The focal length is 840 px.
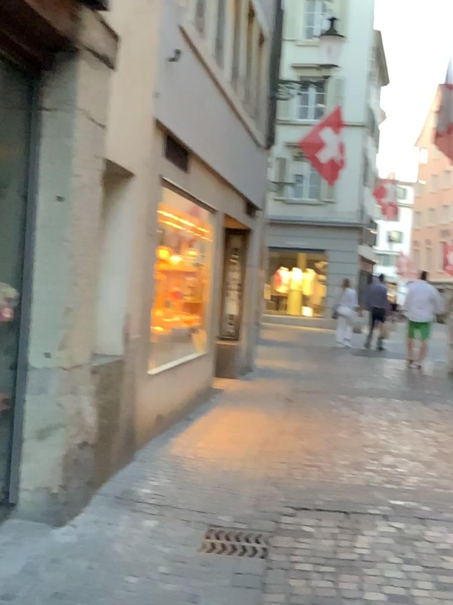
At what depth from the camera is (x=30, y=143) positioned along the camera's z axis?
4.55m

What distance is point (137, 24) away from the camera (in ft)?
16.0

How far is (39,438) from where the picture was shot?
4.61 metres

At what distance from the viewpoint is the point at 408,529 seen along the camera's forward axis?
197 inches

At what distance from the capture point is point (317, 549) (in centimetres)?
458

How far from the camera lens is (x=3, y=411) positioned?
4420 mm

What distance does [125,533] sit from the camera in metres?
4.53

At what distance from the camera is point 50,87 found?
4511 mm
